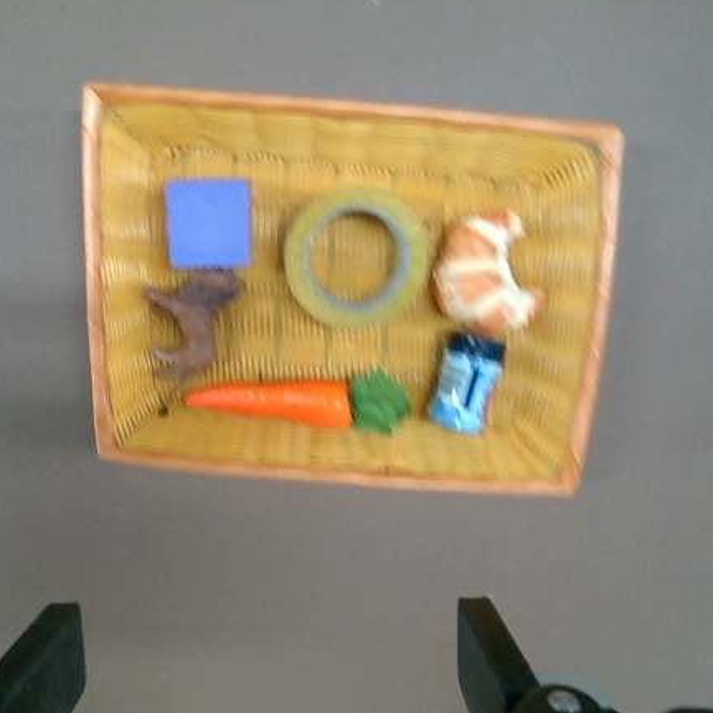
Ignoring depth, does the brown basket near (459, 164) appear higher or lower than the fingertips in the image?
Higher.
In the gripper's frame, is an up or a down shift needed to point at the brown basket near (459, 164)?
Up.
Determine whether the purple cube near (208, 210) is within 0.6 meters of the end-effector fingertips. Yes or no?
Yes.
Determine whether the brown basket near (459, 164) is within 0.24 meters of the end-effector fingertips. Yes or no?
No.
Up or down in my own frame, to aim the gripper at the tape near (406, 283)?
Up.
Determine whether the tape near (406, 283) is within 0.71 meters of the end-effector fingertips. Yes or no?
Yes.
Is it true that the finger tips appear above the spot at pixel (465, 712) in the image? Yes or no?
Yes.
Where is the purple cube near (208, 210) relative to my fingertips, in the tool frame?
0.064 meters to the left, 0.146 meters up, 0.324 meters forward.
